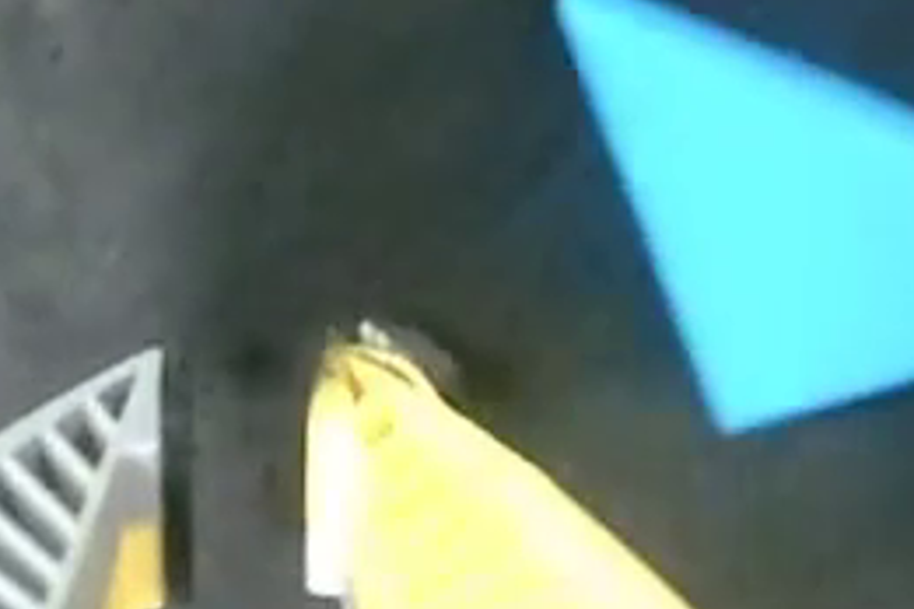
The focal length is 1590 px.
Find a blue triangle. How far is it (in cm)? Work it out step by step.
Pixel: (845, 250)
Edges: (777, 417), (906, 107)
Apparent span = sqrt((906 - 777)^2 + (417 - 107)^2) = 336 px
Real span ≈ 2.6 cm
Distance = focal length * real span / apparent span = 1590 * 2.6 / 336 = 12.3 cm
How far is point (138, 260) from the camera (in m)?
0.129
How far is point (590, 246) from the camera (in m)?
0.122
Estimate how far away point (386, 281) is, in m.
0.126
